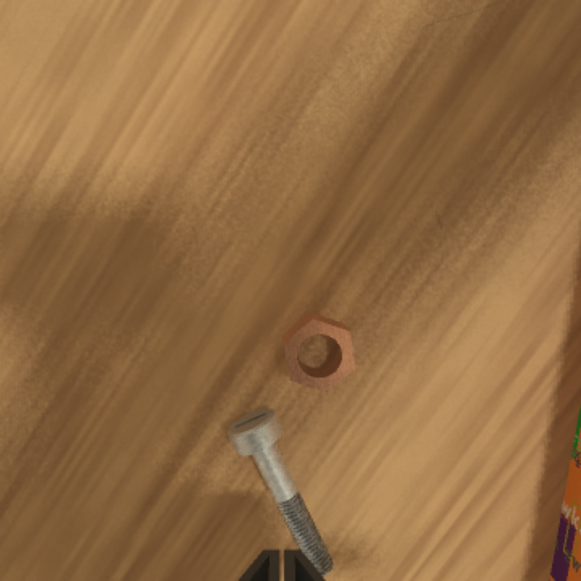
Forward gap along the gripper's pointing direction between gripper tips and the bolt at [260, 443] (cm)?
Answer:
The bolt at [260, 443] is 2.3 centimeters ahead.
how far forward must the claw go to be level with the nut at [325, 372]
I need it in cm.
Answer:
Around 3.4 centimeters to go.
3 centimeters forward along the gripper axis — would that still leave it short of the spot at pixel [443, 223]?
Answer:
Yes
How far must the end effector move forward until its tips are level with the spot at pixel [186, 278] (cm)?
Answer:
It's 3.9 centimeters.
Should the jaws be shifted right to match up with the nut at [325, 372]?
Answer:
Yes
